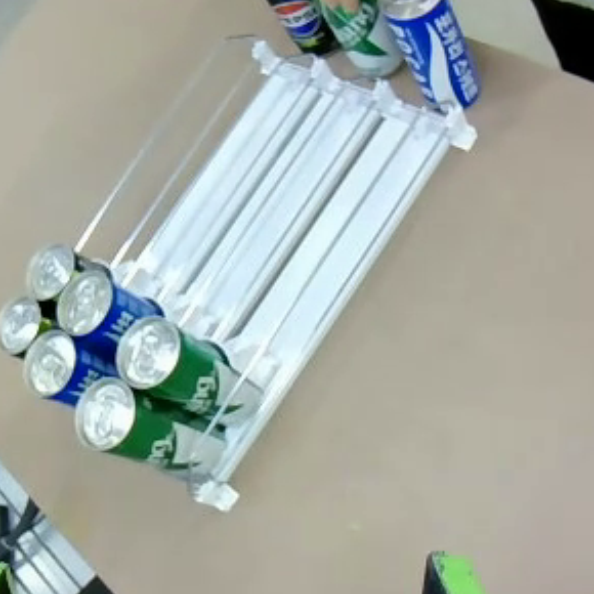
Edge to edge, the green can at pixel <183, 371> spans 4.9 cm.
